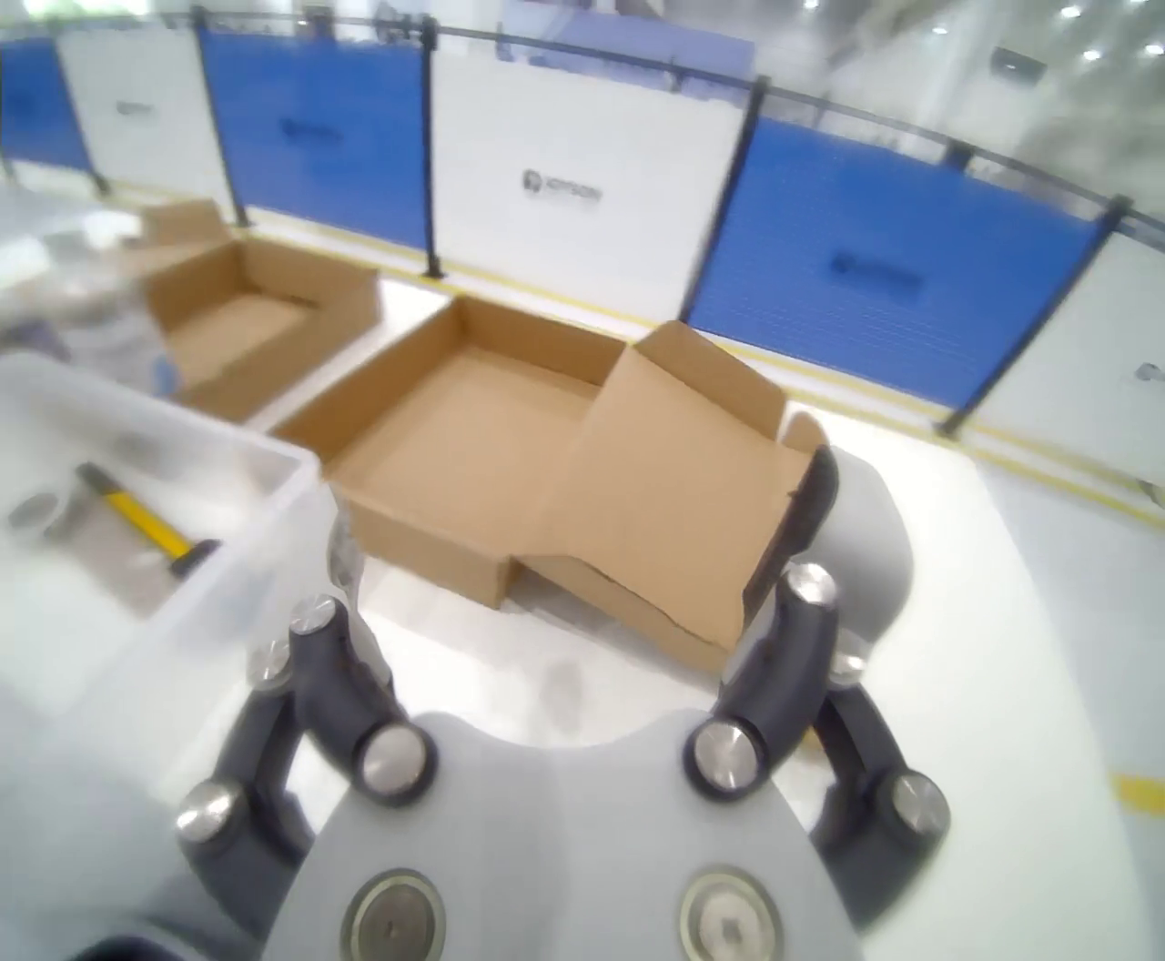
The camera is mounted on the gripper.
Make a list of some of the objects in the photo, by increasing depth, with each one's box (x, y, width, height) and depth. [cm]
yellow and black tool: [76, 462, 143, 118], 29.7 cm
open brown cardboard box: [277, 298, 548, 374], 37.4 cm
open brown cardboard box: [116, 200, 264, 221], 53.2 cm
blue barrier panel: [498, 0, 257, 106], 167.1 cm
blue barrier panel: [691, 117, 402, 290], 188.3 cm
white barrier panel: [432, 51, 310, 270], 204.8 cm
blue barrier panel: [204, 33, 221, 216], 225.0 cm
white barrier panel: [59, 25, 171, 185], 229.7 cm

